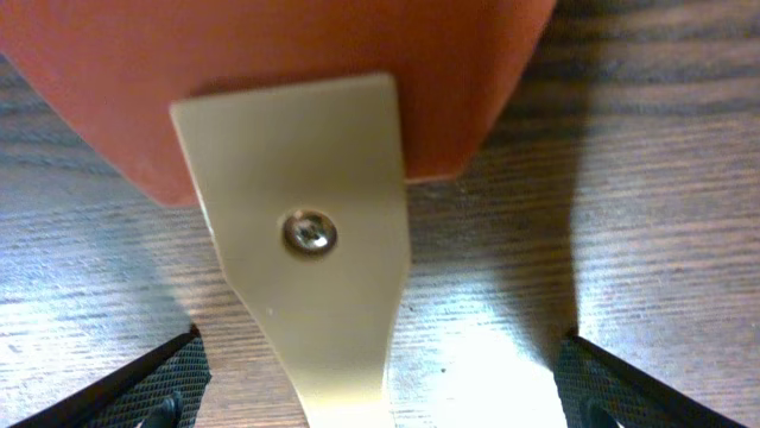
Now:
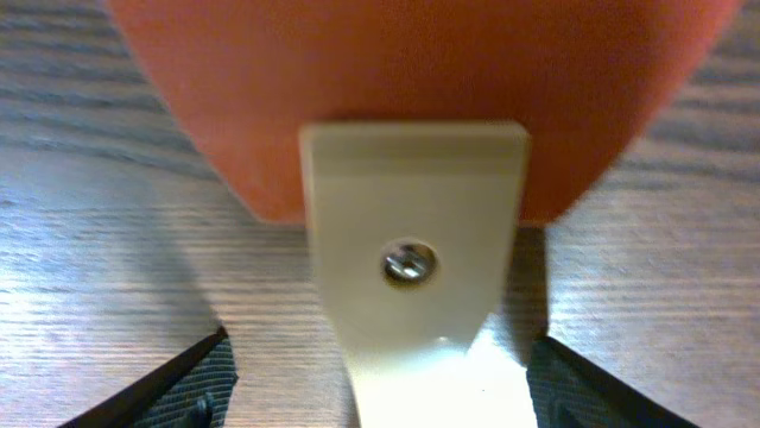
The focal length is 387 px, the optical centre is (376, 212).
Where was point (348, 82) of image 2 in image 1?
[208, 53]
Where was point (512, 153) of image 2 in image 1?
[383, 105]
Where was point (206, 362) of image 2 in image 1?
on the gripper
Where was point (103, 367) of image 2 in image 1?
[66, 375]
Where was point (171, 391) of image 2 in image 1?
on the gripper
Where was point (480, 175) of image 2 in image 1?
[355, 131]
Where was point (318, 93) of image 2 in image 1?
[182, 68]
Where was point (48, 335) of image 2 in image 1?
[7, 348]
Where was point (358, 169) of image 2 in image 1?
[232, 140]
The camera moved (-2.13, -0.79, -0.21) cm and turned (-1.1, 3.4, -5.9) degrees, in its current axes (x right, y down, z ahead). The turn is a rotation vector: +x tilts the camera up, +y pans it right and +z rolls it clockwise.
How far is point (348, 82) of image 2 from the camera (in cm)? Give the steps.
Match in image 1: (208, 53)
Lens distortion: small
With the camera's turn undone = (208, 53) rotated by (1.1, -3.4, 5.9) degrees = (197, 22)
Parallax in x = 197 - 348 = -151 px
Pixels from centre = 197 - 376 = -179 px
Depth = (focal length · move right - pixels from centre · move ahead) / parallax = (387 · (-2.13) - (-179) · (-0.21)) / (-151) = (-824.31 - 37.59) / (-151) = -861.9 / (-151) = 5.7 cm
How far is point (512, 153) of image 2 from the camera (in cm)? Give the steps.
Match in image 1: (383, 105)
Lens distortion: small
With the camera's turn undone = (383, 105) rotated by (1.1, -3.4, 5.9) degrees = (371, 97)
Parallax in x = 371 - 512 = -141 px
Pixels from centre = 371 - 376 = -5 px
Depth = (focal length · move right - pixels from centre · move ahead) / parallax = (387 · (-2.13) - (-5) · (-0.21)) / (-141) = (-824.31 - 1.05) / (-141) = -825.36 / (-141) = 5.9 cm
